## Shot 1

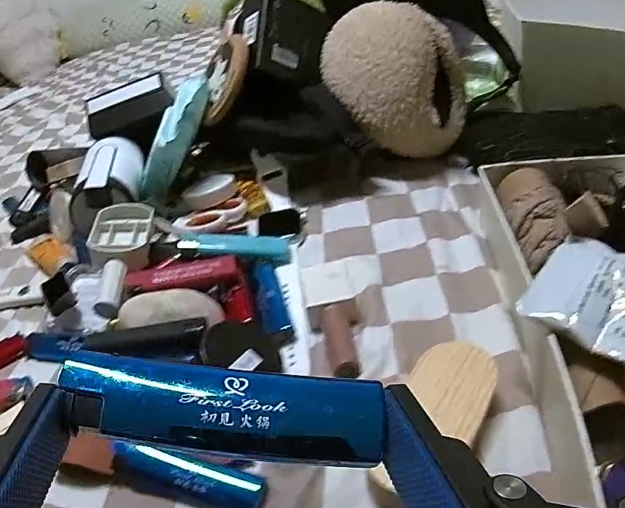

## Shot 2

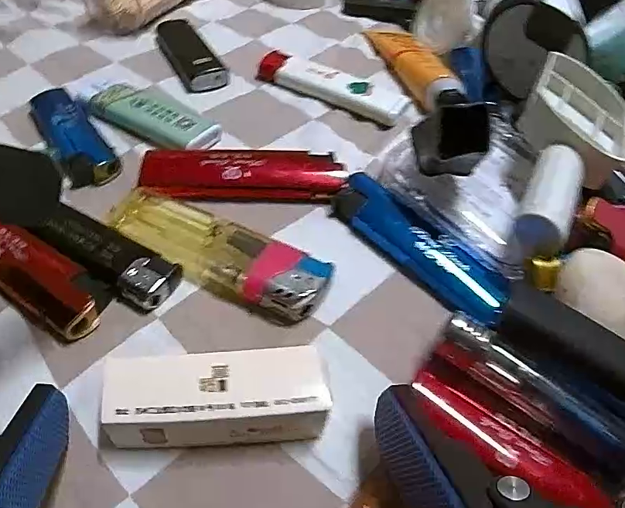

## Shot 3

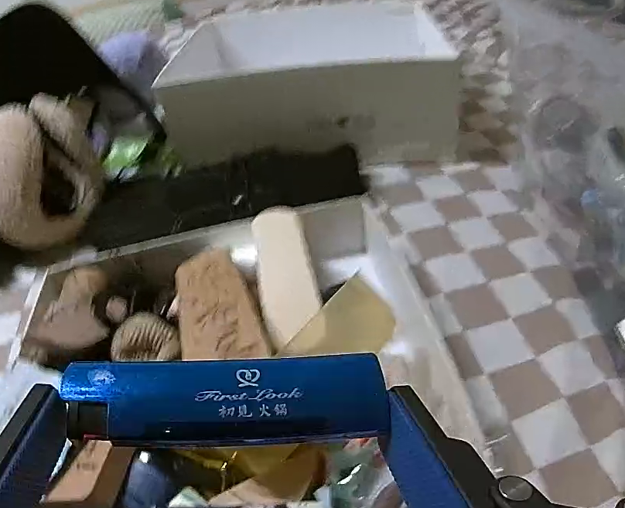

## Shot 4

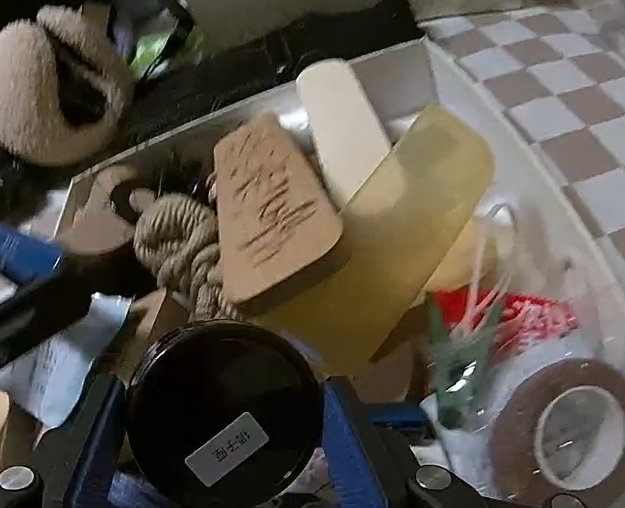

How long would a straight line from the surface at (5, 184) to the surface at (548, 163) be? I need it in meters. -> 0.422 m.
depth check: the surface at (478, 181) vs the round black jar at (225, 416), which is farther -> The surface at (478, 181).
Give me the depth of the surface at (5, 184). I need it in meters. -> 0.358 m.
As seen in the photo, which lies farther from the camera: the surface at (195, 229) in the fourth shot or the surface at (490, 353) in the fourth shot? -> The surface at (195, 229) in the fourth shot.
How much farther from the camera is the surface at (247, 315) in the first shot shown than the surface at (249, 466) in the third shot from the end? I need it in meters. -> 0.193 m.
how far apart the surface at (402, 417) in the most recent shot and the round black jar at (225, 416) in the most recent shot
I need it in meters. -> 0.063 m.
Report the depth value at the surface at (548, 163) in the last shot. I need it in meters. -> 0.250 m.
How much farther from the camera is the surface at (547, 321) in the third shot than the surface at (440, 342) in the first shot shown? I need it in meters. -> 0.046 m.
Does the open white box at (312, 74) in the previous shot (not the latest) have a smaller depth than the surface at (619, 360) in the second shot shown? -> No.
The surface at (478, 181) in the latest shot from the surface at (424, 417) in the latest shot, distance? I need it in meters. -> 0.092 m.
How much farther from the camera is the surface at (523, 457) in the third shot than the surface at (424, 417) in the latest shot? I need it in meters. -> 0.092 m.
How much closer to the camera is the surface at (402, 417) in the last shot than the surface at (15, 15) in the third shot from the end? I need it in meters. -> 0.125 m.
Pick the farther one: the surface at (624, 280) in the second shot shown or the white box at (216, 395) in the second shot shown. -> The surface at (624, 280) in the second shot shown.
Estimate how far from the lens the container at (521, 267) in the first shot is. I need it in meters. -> 0.249 m.
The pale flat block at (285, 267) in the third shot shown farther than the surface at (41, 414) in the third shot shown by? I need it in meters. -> 0.218 m.
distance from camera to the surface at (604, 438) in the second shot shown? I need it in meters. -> 0.112 m.
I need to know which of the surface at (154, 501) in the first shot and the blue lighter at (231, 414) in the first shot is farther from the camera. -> The surface at (154, 501) in the first shot.
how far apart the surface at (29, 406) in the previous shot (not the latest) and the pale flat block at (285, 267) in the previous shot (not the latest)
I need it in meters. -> 0.224 m.
